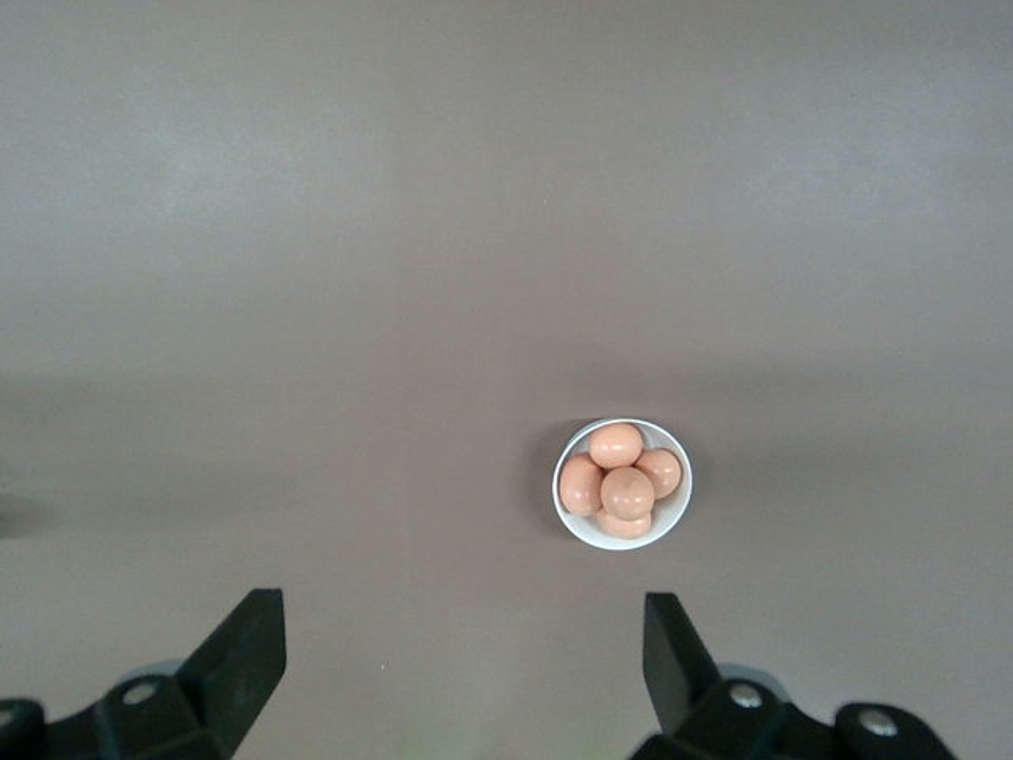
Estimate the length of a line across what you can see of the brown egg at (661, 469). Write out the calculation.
Real span ≈ 3.9 cm
Endpoints: (648, 449), (674, 489)
Span in the image = √((674 - 648)² + (489 - 449)²) = 48 px
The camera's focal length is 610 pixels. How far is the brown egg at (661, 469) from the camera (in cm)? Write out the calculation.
Depth = focal length · real span / span in the image = 610 · 3.9 / 48 = 49.6 cm
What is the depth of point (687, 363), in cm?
54.0
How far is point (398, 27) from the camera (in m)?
0.477
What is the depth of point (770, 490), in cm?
56.6
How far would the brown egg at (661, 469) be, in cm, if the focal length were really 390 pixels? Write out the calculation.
Depth = focal length · real span / span in the image = 390 · 3.9 / 48 = 31.7 cm
